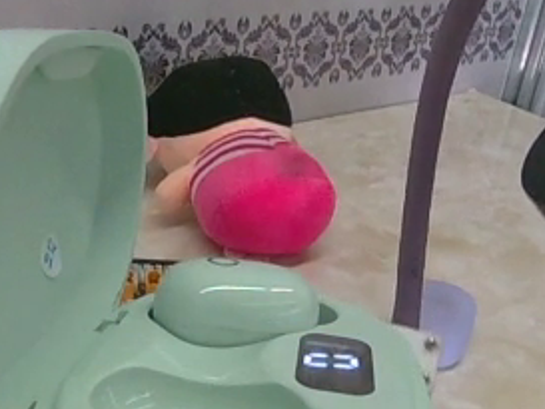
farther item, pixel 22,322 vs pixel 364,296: Pixel 364,296
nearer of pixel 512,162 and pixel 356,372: Pixel 356,372
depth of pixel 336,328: 9.7 centimetres
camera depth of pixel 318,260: 52.0 centimetres
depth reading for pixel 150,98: 57.6 centimetres
